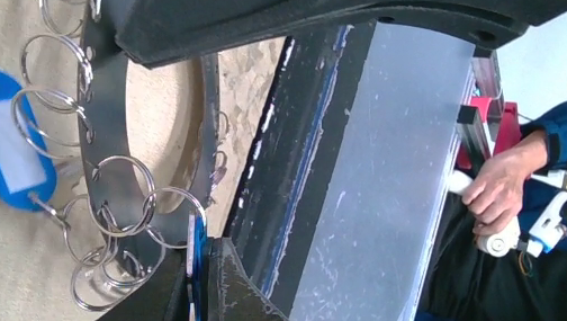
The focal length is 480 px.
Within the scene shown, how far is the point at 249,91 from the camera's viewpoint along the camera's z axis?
29.1 cm

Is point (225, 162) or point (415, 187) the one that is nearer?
point (225, 162)

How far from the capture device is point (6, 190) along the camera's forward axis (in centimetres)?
15.7

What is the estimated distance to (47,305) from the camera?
0.189 m

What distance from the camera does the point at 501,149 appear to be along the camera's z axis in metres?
1.015

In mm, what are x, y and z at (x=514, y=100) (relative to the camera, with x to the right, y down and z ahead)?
(494, -128, 1097)

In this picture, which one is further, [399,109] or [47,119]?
[399,109]

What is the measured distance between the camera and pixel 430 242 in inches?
31.28

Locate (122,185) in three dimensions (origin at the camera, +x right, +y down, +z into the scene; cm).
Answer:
(-5.8, 0.9, 16.7)

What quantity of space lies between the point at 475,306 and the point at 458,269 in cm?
8.4

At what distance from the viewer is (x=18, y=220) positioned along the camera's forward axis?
0.171 metres

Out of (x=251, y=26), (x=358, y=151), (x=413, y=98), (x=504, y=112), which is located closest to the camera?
(x=251, y=26)

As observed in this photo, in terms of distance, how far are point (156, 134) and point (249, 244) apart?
4.62 inches

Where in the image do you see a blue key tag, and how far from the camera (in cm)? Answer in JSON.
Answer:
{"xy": [197, 259], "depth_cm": 12.3}

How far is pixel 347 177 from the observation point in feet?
1.421

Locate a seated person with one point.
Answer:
(534, 197)

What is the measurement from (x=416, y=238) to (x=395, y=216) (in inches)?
5.42

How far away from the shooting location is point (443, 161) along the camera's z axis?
758mm

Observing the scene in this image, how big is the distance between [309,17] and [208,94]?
0.376 ft
